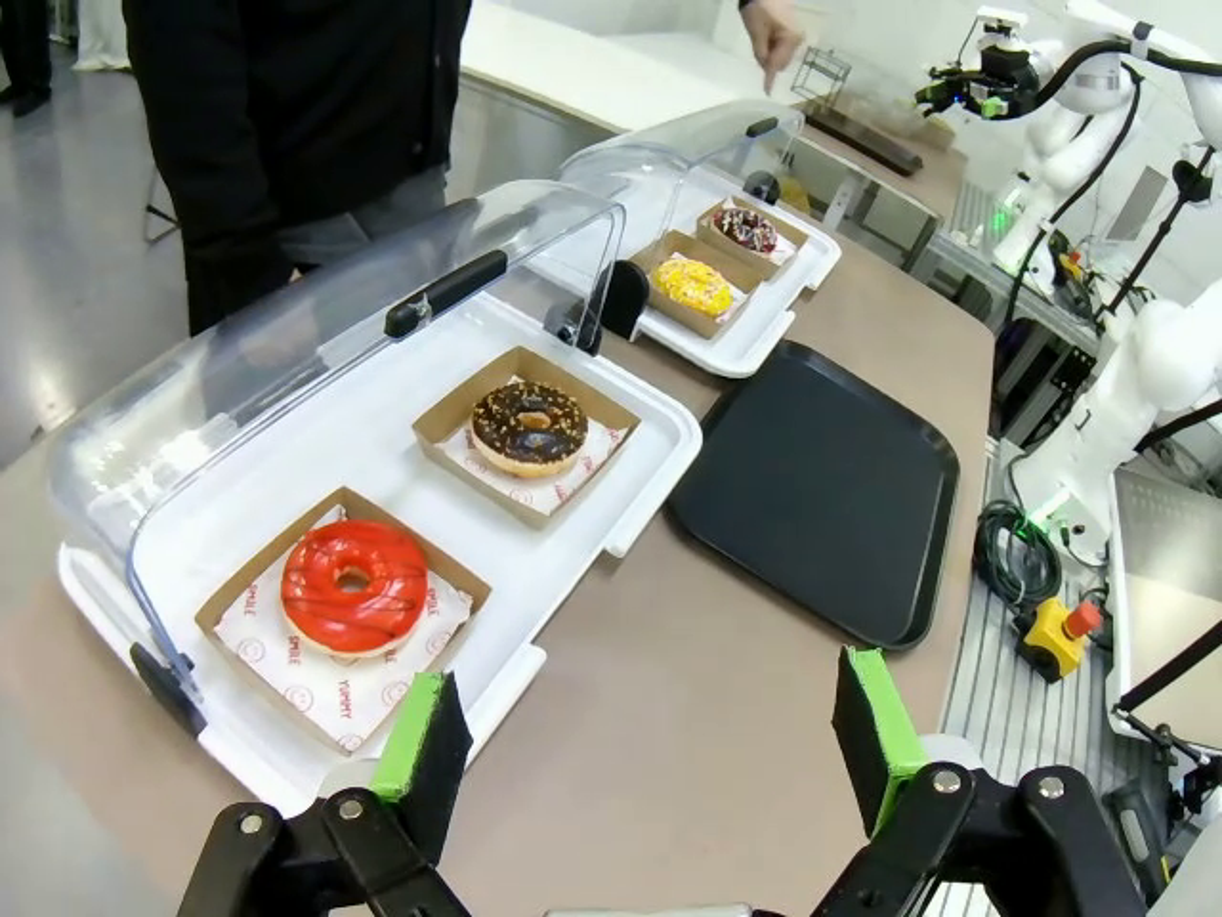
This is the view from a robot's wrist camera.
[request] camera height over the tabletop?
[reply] 42.1 centimetres.
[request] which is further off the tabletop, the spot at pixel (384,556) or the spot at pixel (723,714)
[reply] The spot at pixel (384,556).
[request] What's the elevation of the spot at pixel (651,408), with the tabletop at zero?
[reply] 1.9 centimetres.
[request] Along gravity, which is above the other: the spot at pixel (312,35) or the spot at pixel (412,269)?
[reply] The spot at pixel (312,35).
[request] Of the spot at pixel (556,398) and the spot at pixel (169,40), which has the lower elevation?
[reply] The spot at pixel (556,398).
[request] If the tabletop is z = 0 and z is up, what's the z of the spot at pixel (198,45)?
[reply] 25.1 centimetres.
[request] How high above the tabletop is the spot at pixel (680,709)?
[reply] 0.0 centimetres.
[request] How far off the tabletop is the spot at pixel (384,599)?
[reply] 3.6 centimetres.
